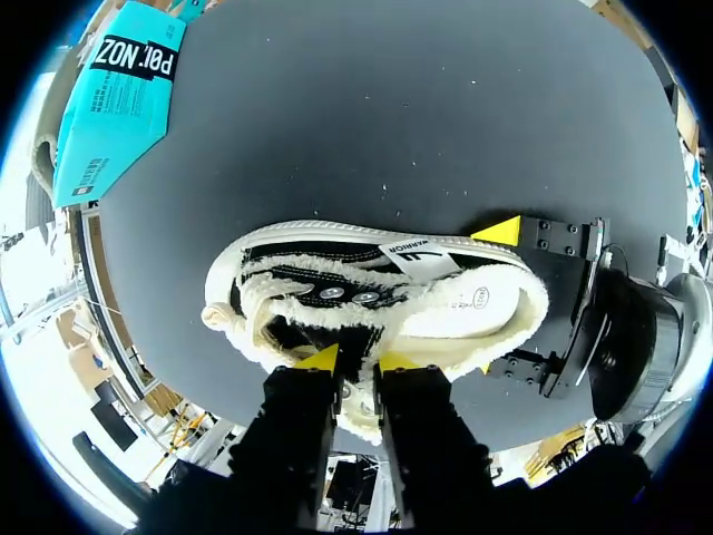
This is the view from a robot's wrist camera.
Can you measure the surface at [537, 298] to the surface at [504, 320]? No need to be exact.

Estimated: 33 mm.

Can you measure the surface at [345, 200] to the surface at [238, 99]? No need to be exact.

Estimated: 151 mm.

Can you measure the surface at [215, 161] to the surface at [320, 88]? No need to be exact.

Estimated: 121 mm.

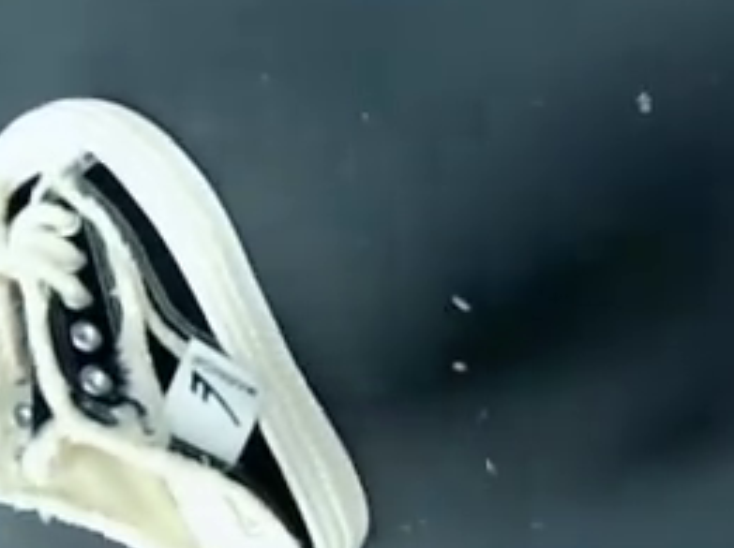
Can you measure the surface at [170, 12] to the surface at [462, 408]? No need to be exact.

Estimated: 215 mm.

Can you measure the surface at [420, 330] to the surface at [659, 425]? No need to be exact.

Estimated: 94 mm.

Can you measure the surface at [367, 74] to the surface at [94, 133]? No need to be exact.

Estimated: 119 mm.

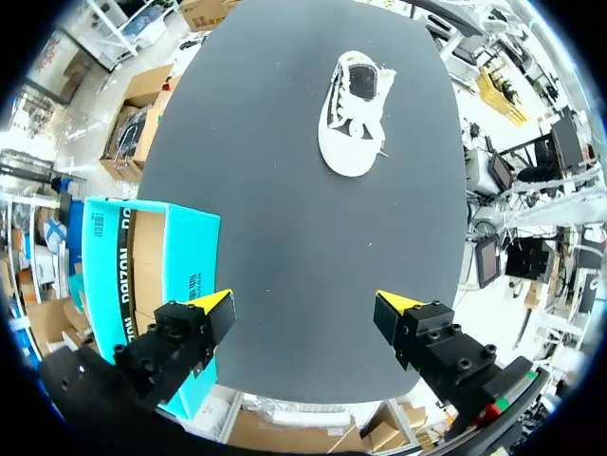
Can you measure the surface at [269, 297] to the surface at [157, 272]? No need to be exact.

Estimated: 229 mm.

Can you measure the surface at [458, 317] to the surface at [327, 303]? No need to be exact.

Estimated: 1493 mm.

Can you measure the surface at [308, 113] to the surface at [335, 325]? No need to be exact.

Estimated: 374 mm.

